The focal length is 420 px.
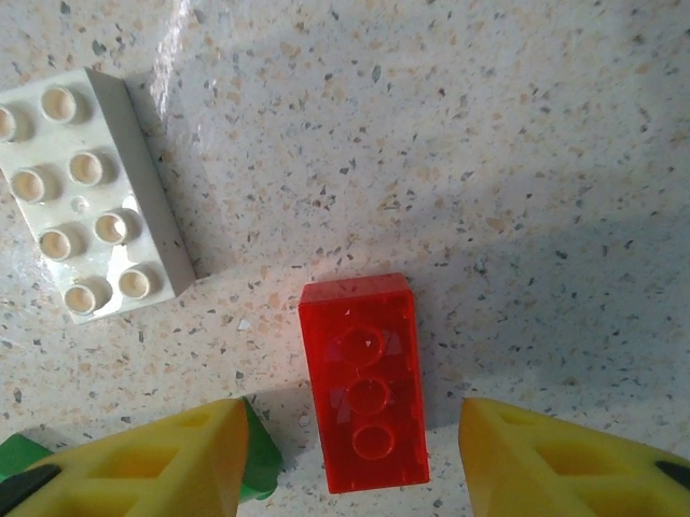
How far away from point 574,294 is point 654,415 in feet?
0.19

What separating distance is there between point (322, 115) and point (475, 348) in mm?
92

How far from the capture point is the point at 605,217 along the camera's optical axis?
5.29 inches

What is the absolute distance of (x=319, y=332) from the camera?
0.387 ft

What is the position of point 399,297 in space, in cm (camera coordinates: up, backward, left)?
(-1.0, -11.5, -1.4)

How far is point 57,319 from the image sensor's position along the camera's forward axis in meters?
0.14

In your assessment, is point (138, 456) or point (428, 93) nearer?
point (138, 456)

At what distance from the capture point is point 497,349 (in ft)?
0.48

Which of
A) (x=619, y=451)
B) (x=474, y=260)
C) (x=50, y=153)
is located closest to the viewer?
(x=619, y=451)

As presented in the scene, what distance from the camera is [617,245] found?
137mm

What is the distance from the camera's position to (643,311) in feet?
0.47

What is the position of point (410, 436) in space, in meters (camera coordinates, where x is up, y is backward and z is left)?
(-0.052, -0.126, -0.019)

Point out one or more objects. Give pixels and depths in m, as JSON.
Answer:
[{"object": "cream-white lego", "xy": [92, 194], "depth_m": 0.116}, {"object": "green lego", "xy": [260, 470], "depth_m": 0.139}, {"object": "red lego", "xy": [364, 396], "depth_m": 0.123}]

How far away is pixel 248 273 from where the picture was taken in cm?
13.7

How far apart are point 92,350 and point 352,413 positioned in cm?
9.2

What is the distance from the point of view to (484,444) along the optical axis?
7.7 centimetres

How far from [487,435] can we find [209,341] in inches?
3.89

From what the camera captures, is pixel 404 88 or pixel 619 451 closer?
pixel 619 451
